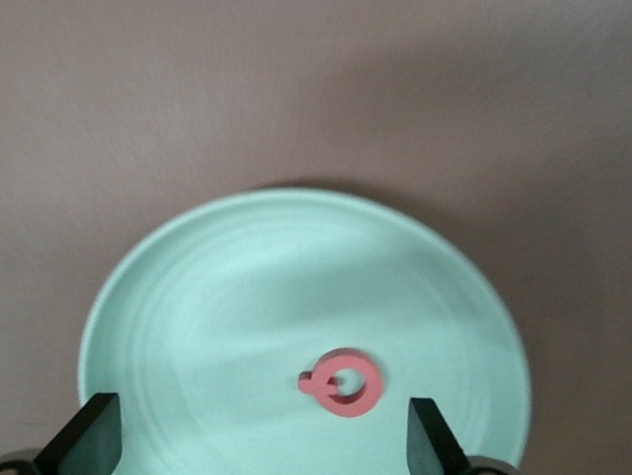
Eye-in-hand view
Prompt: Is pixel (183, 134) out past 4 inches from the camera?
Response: yes

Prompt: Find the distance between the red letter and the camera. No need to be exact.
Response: 9 inches

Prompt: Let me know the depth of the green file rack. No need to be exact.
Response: not in view

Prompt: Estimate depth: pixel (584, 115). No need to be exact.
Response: 8 inches

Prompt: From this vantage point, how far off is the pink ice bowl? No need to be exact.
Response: can't see any pink ice bowl

